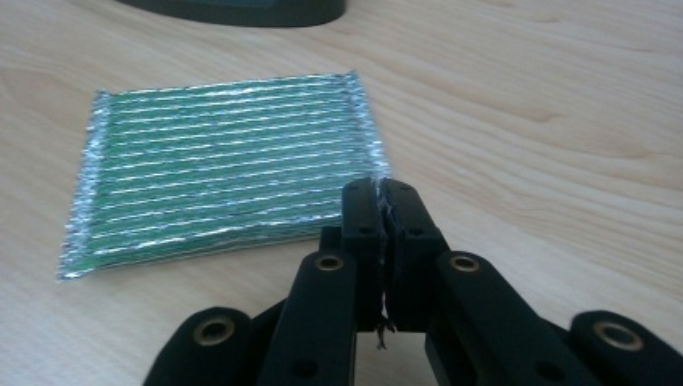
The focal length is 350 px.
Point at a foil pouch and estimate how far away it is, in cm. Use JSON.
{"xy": [221, 163], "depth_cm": 16.3}
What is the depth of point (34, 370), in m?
0.119
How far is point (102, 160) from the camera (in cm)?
16.2
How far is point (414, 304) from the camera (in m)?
0.079
